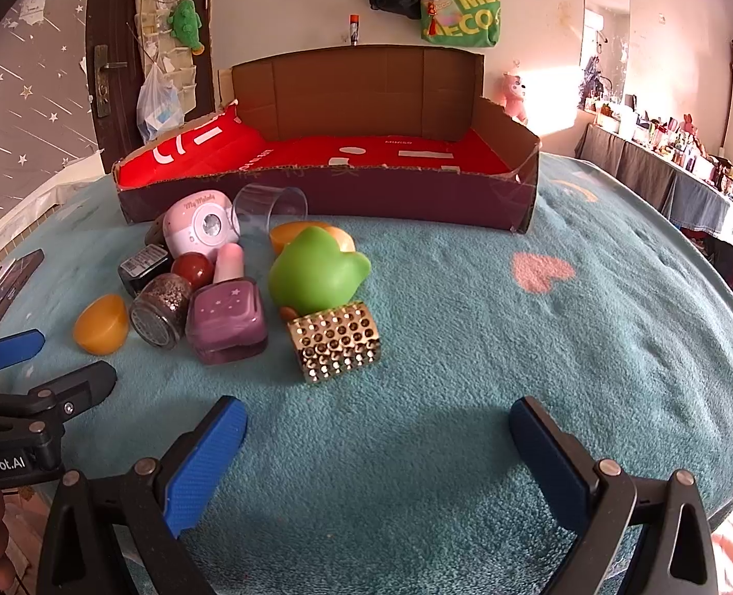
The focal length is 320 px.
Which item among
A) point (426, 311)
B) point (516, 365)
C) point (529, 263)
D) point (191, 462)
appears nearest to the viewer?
point (191, 462)

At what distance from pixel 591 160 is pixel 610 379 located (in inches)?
62.16

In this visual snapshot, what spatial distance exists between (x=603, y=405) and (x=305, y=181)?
212 millimetres

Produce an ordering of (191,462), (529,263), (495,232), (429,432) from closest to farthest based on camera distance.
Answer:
(191,462) → (429,432) → (529,263) → (495,232)

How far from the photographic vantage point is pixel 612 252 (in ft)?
0.643

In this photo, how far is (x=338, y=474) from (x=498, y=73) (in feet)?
5.139

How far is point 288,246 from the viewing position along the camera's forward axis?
0.142 meters

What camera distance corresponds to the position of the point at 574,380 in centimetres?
11.3

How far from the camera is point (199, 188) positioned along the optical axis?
20.9 cm

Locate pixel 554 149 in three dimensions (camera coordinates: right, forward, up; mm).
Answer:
(927, 1253, 756)

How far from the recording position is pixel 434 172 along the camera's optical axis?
0.593 feet

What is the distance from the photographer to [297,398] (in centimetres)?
11.4

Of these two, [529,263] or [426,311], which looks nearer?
[426,311]

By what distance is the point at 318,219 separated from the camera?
0.222 meters

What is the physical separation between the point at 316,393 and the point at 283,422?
0.017 metres

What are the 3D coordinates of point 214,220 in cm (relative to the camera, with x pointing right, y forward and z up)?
(-9.4, 17.5, 4.8)

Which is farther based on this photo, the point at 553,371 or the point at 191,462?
the point at 553,371

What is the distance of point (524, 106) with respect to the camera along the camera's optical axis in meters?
1.142

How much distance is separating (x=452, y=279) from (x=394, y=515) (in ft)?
0.404

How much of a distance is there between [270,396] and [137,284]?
0.378 feet

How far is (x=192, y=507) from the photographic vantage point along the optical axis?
0.060 meters

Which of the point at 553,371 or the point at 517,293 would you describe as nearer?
the point at 553,371

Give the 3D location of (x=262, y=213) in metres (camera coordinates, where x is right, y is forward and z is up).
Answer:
(-0.061, 0.176, 0.050)
